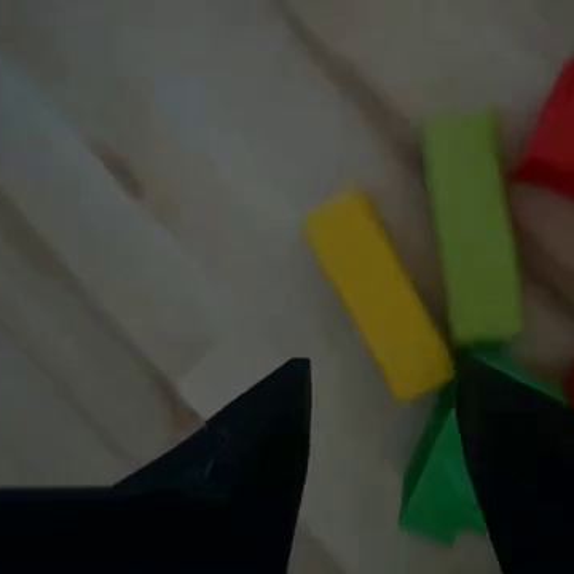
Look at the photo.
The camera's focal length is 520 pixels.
Q1. What is the projected distance from the fingertips to the yellow block along the approach direction? I need it in m. Roughly is fine.
A1. 0.07

Q2. hand lined up w/ the yellow block to within 0.022 m?
A2. yes

